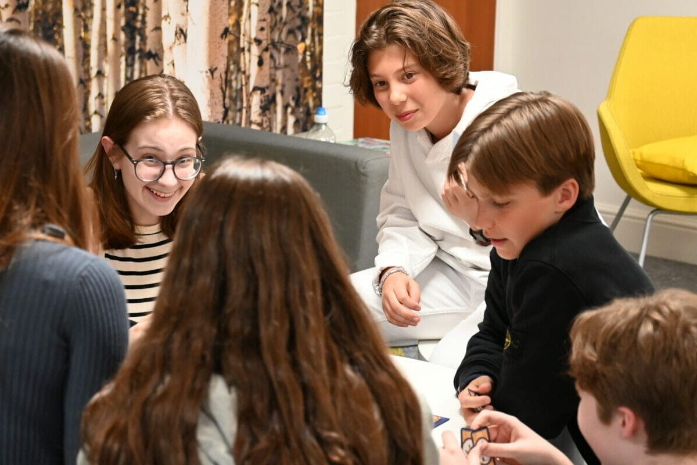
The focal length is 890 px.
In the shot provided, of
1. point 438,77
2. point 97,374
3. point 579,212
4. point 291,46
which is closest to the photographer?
point 97,374

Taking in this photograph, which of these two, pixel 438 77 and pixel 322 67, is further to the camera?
pixel 322 67

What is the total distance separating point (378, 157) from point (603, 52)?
2.04 m

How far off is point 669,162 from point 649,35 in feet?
2.29

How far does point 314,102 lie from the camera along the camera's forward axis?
4051 mm

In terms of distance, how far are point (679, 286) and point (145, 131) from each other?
2894 mm

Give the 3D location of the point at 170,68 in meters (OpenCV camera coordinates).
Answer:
(-0.68, -0.62, 3.39)

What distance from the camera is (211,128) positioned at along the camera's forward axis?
329 centimetres

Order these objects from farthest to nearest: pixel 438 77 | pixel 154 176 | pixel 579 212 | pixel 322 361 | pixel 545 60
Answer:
pixel 545 60
pixel 438 77
pixel 154 176
pixel 579 212
pixel 322 361

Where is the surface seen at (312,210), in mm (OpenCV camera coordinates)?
(-40, -24, 995)

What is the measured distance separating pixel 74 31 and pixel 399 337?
1.52m

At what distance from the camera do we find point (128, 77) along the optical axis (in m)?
3.23

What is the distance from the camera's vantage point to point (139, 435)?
94 centimetres

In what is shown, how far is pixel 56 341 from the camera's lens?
1142 mm

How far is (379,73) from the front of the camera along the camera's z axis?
2.42m

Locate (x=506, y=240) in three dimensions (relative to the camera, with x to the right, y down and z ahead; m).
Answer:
(0.28, 0.01, 1.59)

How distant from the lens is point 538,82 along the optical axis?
479 cm

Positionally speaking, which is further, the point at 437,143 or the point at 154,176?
the point at 437,143

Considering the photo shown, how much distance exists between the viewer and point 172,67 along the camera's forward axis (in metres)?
3.40

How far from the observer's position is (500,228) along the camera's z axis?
1.57 metres

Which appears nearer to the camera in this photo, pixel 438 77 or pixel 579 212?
pixel 579 212

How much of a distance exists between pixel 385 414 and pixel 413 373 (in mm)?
646

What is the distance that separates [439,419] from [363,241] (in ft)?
5.13
